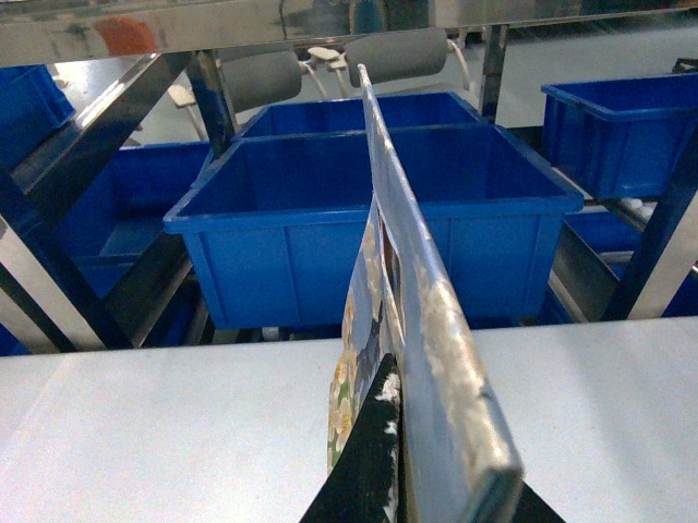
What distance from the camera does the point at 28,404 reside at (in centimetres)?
46.7

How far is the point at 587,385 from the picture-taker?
437 mm

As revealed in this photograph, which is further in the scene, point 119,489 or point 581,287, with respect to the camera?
point 581,287

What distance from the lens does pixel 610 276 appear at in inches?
21.71

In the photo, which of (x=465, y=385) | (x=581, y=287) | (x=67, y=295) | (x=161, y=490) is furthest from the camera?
(x=581, y=287)

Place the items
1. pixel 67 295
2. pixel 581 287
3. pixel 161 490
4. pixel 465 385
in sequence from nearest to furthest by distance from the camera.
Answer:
pixel 465 385
pixel 161 490
pixel 67 295
pixel 581 287

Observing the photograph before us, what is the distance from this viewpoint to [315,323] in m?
0.57

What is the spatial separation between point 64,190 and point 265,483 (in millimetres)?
439

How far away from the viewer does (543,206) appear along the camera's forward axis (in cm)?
47.3

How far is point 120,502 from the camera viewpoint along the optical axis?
386 millimetres

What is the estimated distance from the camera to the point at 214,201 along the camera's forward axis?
2.008 feet

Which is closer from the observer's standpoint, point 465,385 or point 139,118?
point 465,385

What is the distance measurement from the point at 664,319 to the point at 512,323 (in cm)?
17.1

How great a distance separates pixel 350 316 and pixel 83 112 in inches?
24.96

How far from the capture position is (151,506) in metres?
0.38

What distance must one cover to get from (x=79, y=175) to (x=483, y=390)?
0.66 metres

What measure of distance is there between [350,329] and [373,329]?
9.0 cm

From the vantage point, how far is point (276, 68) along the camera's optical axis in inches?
56.83

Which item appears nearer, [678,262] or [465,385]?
[465,385]

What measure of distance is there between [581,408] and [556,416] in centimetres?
2.7

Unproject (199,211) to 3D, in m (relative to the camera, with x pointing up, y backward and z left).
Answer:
(0.078, -0.562, 0.202)

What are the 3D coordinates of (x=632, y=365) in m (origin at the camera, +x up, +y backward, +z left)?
(-0.094, -0.449, -0.278)

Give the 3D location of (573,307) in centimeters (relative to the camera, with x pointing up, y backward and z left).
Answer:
(-5.0, -63.7, -30.9)
